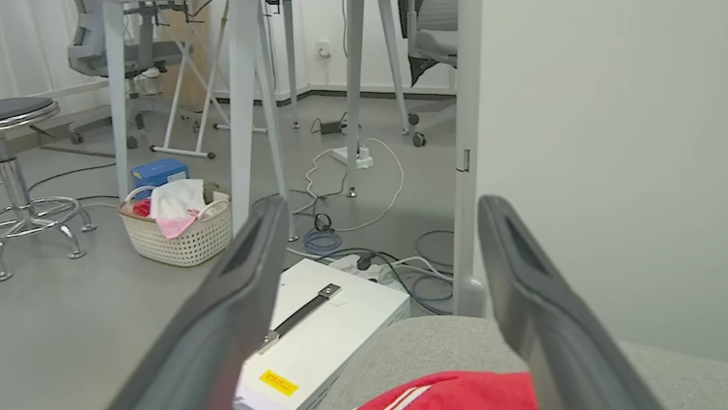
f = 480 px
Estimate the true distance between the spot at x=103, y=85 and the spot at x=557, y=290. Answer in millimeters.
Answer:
About 3339 mm
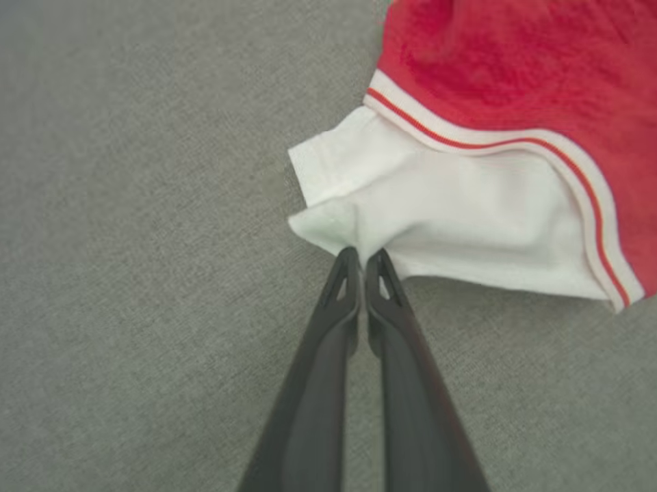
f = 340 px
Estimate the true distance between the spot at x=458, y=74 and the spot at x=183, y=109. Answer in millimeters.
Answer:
About 145 mm
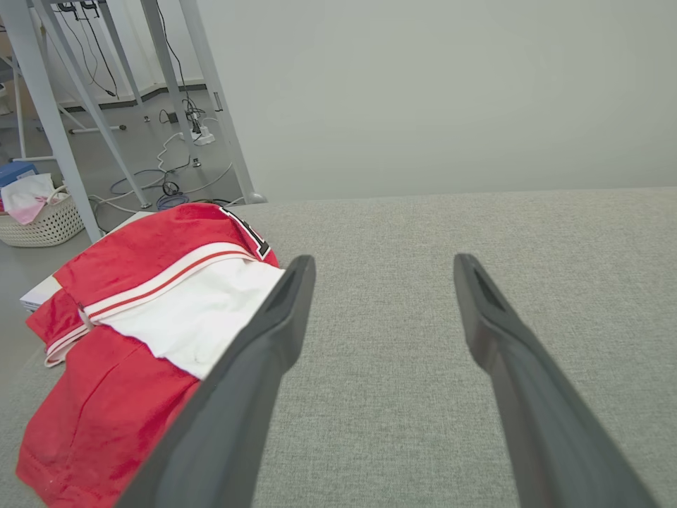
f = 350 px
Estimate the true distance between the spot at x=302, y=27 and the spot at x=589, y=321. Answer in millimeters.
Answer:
About 580 mm
